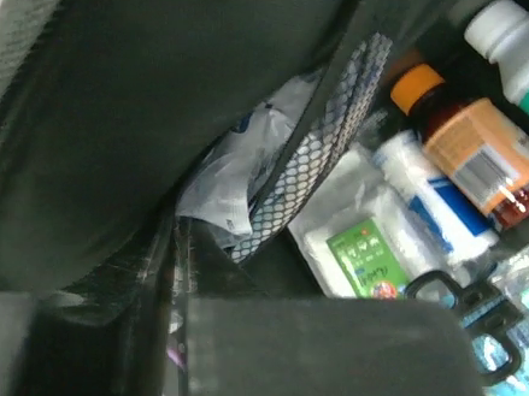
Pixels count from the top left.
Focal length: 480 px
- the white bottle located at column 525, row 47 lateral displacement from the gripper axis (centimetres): right: 17
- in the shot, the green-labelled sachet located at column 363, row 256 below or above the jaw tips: below
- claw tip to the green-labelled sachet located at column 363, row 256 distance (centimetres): 20
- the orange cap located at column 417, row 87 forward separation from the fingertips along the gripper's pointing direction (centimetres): 13
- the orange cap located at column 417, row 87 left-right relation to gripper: right
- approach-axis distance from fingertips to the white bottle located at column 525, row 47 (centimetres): 11
